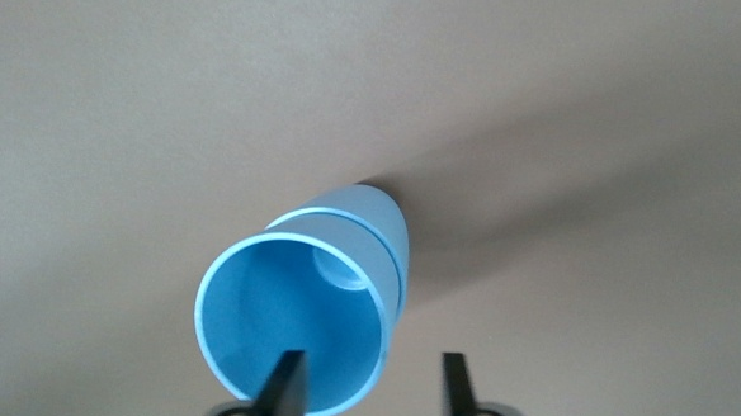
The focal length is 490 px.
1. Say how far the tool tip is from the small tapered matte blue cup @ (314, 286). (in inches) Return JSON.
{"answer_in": 5.7}
